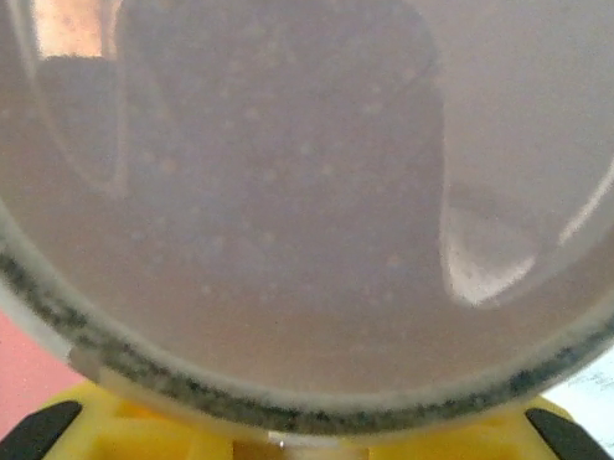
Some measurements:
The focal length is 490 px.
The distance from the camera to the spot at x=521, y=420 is 6.3 cm.
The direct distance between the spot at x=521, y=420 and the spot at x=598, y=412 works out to 40.6 cm.
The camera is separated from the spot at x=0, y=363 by 24.3 cm.
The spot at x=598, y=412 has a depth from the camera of 39.3 cm.
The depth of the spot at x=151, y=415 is 6.2 cm.
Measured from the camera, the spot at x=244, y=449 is 5.9 cm away.
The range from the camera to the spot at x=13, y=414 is 24.2 cm.
